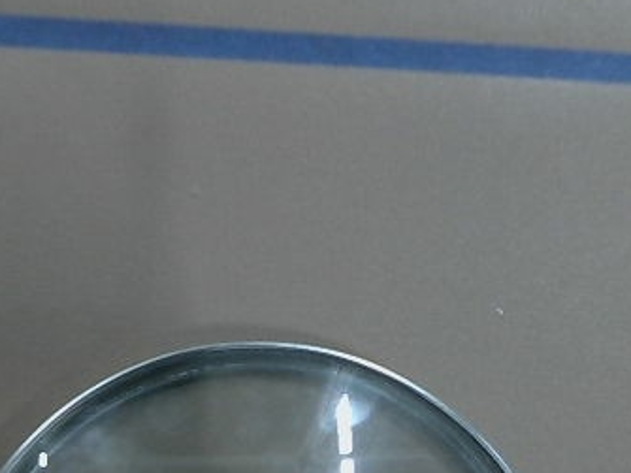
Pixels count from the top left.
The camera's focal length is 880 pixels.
Roughly how much farther back than pixel (53, 326) is pixel (562, 44)? Report lengths in cm.
~3.9 cm.

